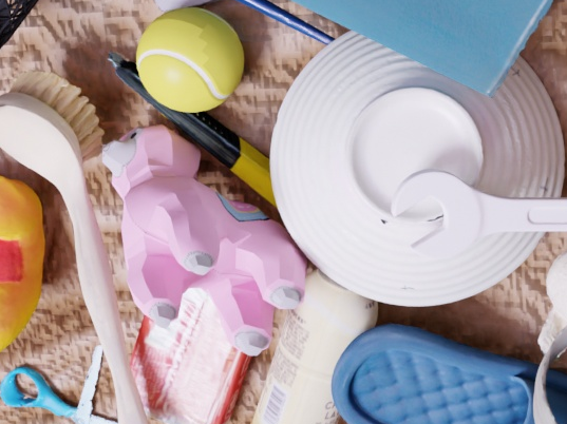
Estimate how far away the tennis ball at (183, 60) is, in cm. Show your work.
Edges: (134, 60), (245, 60)
Physical span ~ 6.9 cm
Apparent span = 245 - 134 = 111 px
Focal length ~ 970 px
Depth = focal length * physical span / apparent span = 970 * 6.9 / 111 = 60.3 cm
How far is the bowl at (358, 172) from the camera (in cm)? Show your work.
Edges: (270, 170), (564, 170)
Physical span ~ 16.7 cm
Apparent span = 564 - 270 = 294 px
Depth = focal length * physical span / apparent span = 970 * 16.7 / 294 = 55.1 cm
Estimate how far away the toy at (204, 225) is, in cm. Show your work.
Edges: (111, 141), (293, 308)
Physical span ~ 15.3 cm
Apparent span = sqrt((293 - 111)**2 + (308 - 141)**2) = 247 px
Depth = focal length * physical span / apparent span = 970 * 15.3 / 247 = 60.1 cm
